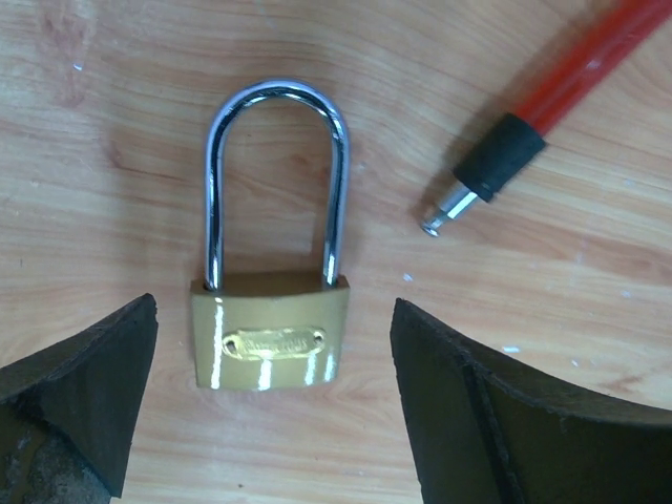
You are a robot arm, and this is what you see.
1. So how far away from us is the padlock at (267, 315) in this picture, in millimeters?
164 mm
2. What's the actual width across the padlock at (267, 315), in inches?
1.9 in
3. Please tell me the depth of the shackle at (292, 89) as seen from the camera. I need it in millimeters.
136 mm
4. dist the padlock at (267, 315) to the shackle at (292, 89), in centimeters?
7.7 cm
